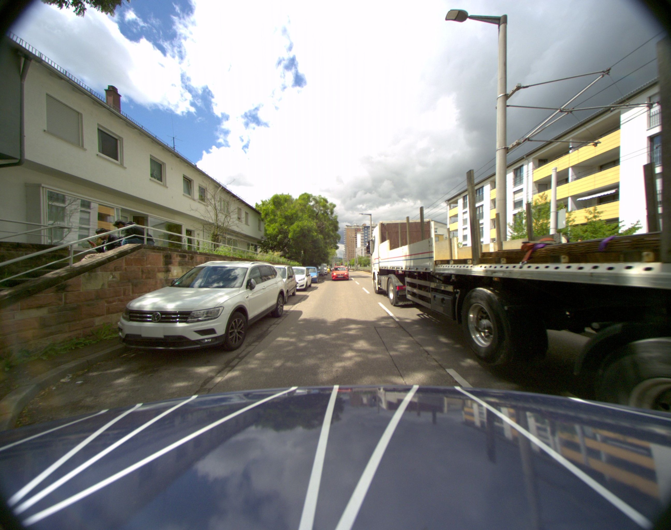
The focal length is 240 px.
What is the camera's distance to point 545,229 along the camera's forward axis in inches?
186

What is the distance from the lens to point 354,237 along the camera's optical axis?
67.7 meters

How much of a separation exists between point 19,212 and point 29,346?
7.70 meters

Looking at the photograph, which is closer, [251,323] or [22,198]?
[251,323]

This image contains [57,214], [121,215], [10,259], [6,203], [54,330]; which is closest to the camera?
[54,330]

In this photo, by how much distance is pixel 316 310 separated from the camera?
8.84 meters

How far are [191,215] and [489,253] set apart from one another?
16.5 m

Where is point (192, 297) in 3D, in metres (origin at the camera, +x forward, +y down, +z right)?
(4.54, 0.58, -2.78)

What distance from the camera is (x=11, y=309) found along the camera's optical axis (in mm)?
3221

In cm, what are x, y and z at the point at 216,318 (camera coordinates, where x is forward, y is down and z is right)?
(392, 85, -200)

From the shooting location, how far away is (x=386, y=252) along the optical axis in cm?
894

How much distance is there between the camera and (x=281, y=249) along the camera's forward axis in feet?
119

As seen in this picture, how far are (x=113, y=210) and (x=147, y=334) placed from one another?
10.4 meters

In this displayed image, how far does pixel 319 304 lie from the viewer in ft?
33.0

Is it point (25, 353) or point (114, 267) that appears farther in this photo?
point (114, 267)

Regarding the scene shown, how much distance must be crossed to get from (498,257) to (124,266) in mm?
8992

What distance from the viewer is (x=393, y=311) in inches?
321

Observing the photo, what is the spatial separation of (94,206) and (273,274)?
8678mm

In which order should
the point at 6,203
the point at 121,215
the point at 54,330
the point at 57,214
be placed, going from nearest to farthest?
1. the point at 54,330
2. the point at 6,203
3. the point at 57,214
4. the point at 121,215

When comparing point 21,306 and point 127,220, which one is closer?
point 21,306

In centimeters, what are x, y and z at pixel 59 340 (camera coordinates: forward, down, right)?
(381, 118, -449)

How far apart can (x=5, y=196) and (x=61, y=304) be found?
7333mm

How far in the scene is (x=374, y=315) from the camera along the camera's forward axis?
8.11 metres
